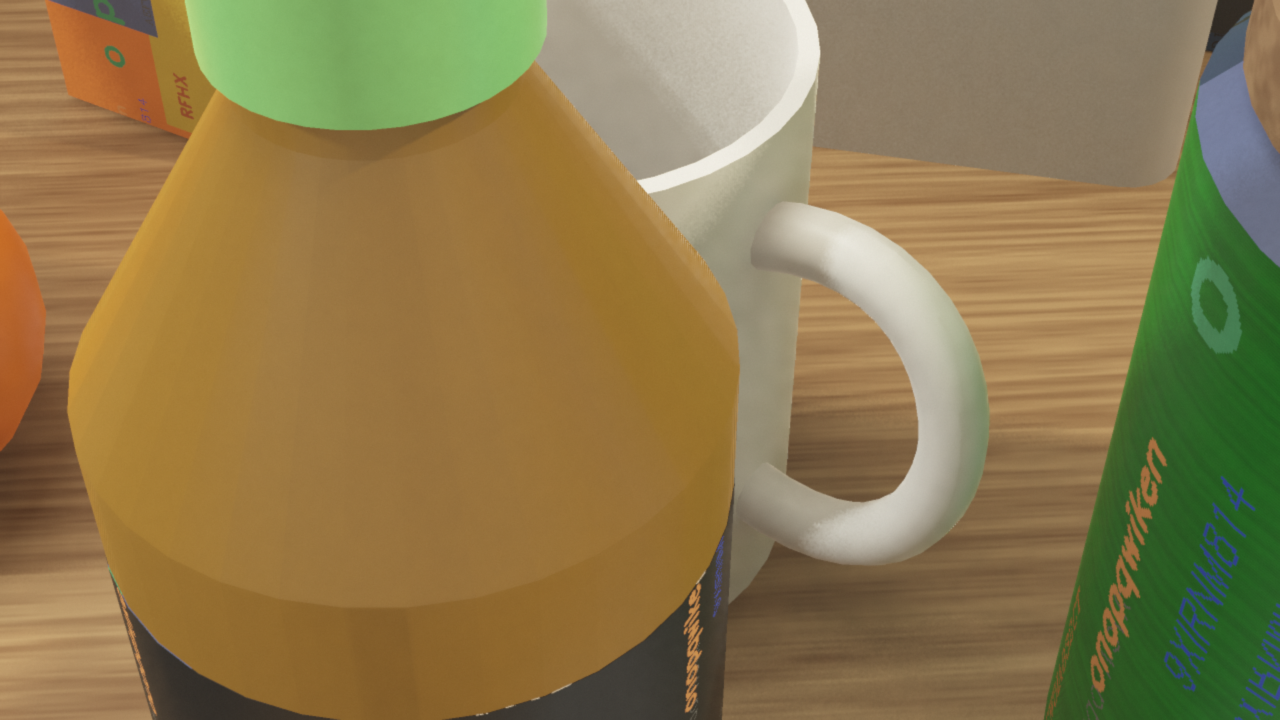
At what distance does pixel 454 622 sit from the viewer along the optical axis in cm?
16.3

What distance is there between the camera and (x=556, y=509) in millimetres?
162

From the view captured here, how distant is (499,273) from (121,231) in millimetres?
244

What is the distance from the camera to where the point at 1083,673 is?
25.4 cm

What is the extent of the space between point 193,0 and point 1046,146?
0.272 meters

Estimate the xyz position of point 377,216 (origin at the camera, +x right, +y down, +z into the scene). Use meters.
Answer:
(-0.022, -0.012, 0.153)

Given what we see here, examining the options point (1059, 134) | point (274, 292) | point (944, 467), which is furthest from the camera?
point (1059, 134)

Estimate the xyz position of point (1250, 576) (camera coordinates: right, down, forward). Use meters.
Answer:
(0.068, 0.024, 0.207)

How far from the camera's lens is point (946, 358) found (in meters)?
0.250

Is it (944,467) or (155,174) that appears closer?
(944,467)

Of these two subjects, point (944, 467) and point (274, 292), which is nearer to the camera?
point (274, 292)

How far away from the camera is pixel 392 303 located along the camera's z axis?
15.5 cm

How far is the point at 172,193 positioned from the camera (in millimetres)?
166

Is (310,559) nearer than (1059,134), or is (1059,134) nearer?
(310,559)

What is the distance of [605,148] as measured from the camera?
17.5 cm

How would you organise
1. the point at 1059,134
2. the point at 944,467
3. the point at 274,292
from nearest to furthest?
the point at 274,292
the point at 944,467
the point at 1059,134

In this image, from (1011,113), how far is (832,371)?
0.251 ft

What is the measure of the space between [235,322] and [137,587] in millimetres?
32

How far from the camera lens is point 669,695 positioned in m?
0.190

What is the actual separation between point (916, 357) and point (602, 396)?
0.315 feet

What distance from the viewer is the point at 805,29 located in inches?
10.54

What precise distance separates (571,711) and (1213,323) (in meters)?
0.081

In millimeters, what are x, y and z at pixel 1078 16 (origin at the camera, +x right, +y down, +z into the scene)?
(87, -68, 369)
